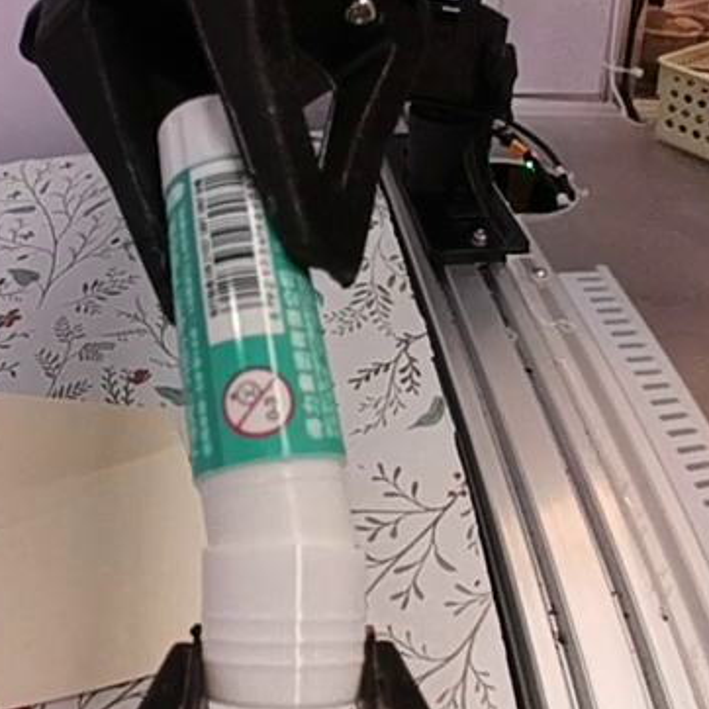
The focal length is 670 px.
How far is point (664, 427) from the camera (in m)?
0.292
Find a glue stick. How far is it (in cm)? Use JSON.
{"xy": [283, 565], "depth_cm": 8.1}
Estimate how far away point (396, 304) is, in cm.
38.8
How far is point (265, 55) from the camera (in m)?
0.103
